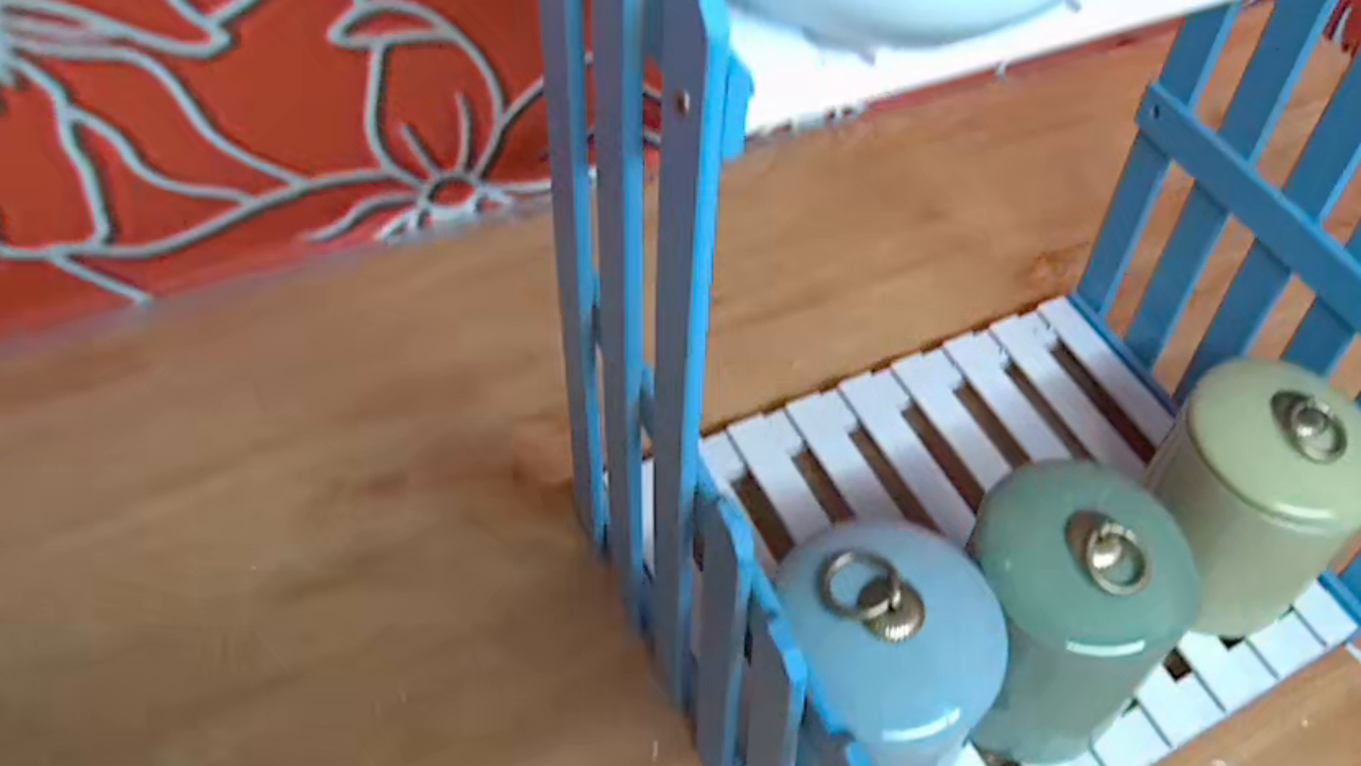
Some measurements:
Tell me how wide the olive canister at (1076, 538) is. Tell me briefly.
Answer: About 2.7 inches, judging by the image.
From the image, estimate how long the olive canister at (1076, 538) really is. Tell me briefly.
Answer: I'd guess 3.8 inches.
